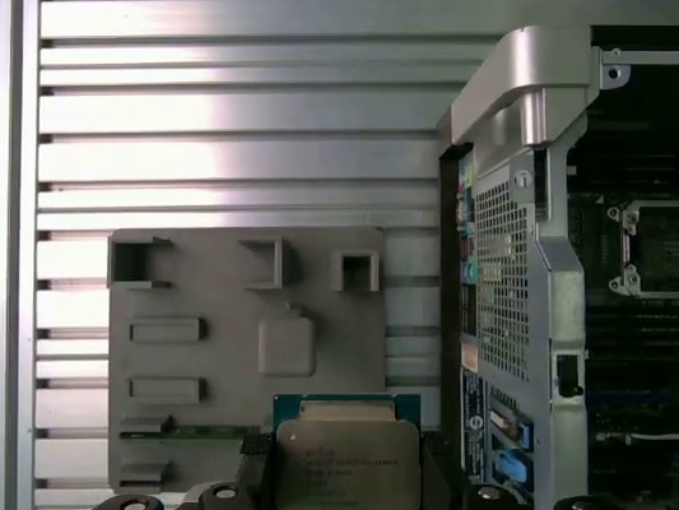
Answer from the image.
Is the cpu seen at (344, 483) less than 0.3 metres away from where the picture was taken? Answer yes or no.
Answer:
yes
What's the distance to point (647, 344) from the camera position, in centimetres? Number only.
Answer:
39.5
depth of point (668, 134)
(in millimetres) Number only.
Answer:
401
